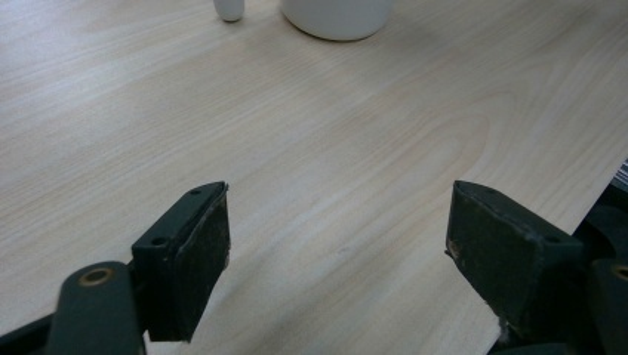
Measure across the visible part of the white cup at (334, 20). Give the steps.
Physical span ~ 5.7 cm
Edge pixels: (291, 20), (385, 20)
Apparent span = 385 - 291 = 94 px
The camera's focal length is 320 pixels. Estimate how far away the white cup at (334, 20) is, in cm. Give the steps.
Distance from the camera = focal length * physical span / apparent span = 320 * 5.7 / 94 = 19.4 cm
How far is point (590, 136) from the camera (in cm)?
17.1
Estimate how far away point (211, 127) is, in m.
0.151
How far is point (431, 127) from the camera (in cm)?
16.4
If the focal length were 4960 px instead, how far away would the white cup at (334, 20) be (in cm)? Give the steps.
Distance from the camera = focal length * physical span / apparent span = 4960 * 5.7 / 94 = 300.8 cm
